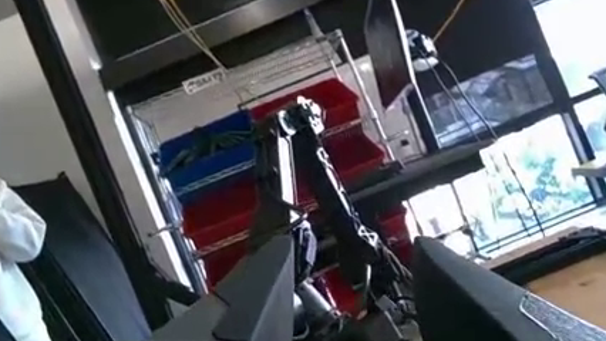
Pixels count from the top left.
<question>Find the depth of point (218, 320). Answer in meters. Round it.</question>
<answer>0.07</answer>
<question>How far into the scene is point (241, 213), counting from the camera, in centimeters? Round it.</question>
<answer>252</answer>
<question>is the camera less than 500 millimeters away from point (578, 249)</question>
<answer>no</answer>
